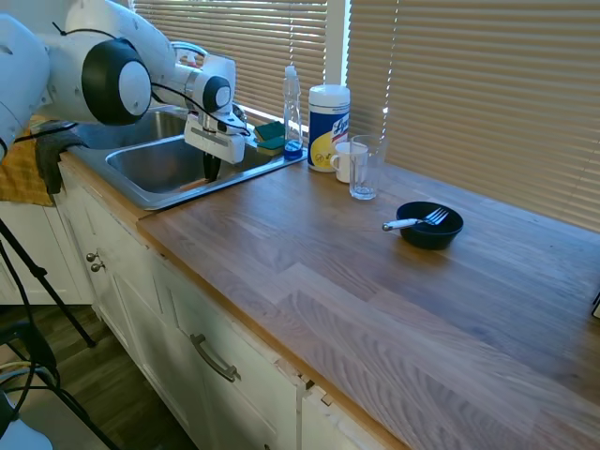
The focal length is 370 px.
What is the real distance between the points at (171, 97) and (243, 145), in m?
0.21
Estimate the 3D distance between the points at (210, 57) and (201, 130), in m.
0.20
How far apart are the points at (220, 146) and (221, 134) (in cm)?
3.9
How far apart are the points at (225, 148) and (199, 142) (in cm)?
10.1
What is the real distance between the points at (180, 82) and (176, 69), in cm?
3.3
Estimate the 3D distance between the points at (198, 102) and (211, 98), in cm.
3.0
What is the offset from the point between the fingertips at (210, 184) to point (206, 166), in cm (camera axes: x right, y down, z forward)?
-0.3, -4.7, -3.0
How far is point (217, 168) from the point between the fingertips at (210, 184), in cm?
5.9
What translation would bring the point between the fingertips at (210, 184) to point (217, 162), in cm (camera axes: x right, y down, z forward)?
3.0, -5.4, -4.7
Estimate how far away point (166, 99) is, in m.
0.84
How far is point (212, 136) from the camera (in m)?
0.97
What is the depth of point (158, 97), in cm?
84.2
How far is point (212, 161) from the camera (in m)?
1.01
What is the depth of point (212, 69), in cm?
83.6
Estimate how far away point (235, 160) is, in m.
0.95
